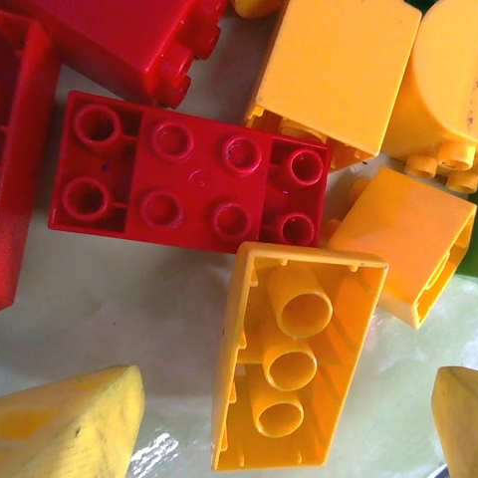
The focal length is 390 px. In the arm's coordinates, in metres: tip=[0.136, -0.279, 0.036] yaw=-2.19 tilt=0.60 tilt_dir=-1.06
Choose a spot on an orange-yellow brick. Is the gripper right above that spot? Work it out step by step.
Orange-yellow brick: pixel (293, 358)
Going straight down, the gripper lands at: (287, 360)
Offset right in the picture: about 0.002 m
Offset up in the picture: about 0.001 m
Picture right, in the arm's axes = (cos(yaw), sin(yaw)) = (cos(-2.19), sin(-2.19)) = (-0.580, -0.814)
Picture up, in the arm's axes = (-sin(yaw), cos(yaw)) = (0.814, -0.580)
Move = offset right * picture right + offset up * picture up = 0.002 * (-0.580, -0.814) + 0.001 * (0.814, -0.580) = (0.000, -0.002) m
Target = tip + move = (0.136, -0.279) + (0.000, -0.002) = (0.136, -0.281) m
Distance to move = sqrt(0.000^2 + (-0.002)^2) = 0.002 m
Lined up (within 0.02 m)? 0.002 < 0.02, so yes
